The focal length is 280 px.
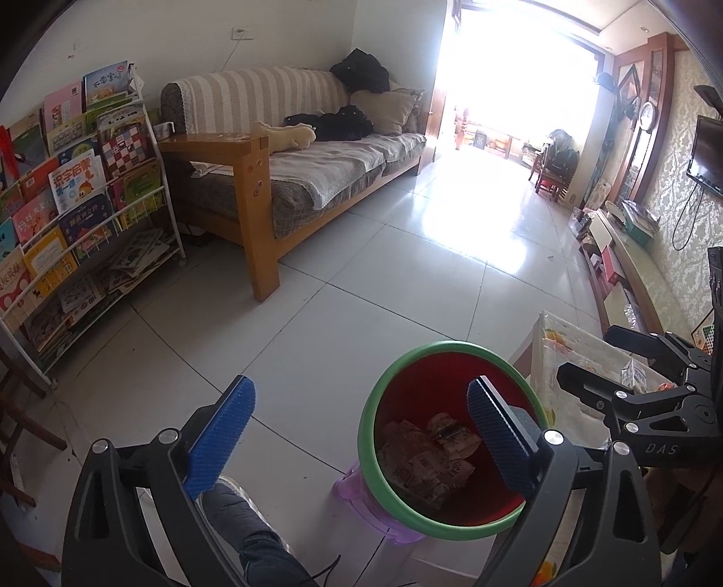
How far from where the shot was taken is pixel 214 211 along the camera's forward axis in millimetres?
964

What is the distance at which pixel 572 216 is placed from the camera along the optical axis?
1.993 meters

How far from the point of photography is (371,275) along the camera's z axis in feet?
3.866

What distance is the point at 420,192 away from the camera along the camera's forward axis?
6.312 ft

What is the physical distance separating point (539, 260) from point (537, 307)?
513 millimetres

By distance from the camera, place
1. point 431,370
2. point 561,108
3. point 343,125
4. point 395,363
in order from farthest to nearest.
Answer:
1. point 561,108
2. point 343,125
3. point 431,370
4. point 395,363

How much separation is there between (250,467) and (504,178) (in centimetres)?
347.1

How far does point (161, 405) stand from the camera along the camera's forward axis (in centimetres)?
65.7

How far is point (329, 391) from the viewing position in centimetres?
78.9

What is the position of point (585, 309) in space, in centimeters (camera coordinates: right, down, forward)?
(128.2, 3.1, 121.8)

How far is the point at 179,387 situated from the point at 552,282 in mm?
1839

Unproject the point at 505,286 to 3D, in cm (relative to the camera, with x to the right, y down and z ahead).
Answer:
(70.8, -8.7, 124.6)

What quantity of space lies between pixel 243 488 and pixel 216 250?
1058 millimetres

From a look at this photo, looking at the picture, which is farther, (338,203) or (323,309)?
(338,203)

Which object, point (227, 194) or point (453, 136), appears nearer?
point (227, 194)

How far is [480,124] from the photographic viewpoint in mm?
3619

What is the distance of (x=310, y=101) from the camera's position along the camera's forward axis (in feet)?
4.499
